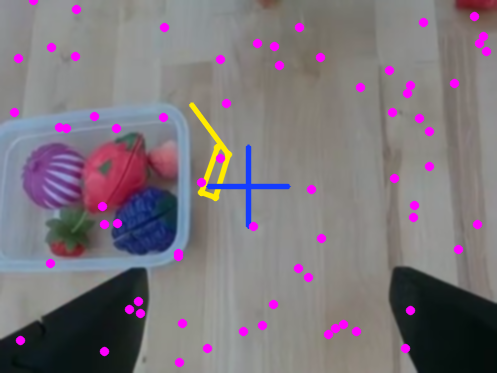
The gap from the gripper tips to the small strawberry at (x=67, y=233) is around 258 mm.
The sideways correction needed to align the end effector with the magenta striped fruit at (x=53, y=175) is 157 mm to the left.
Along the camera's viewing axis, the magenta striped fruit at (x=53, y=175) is 325 mm out.
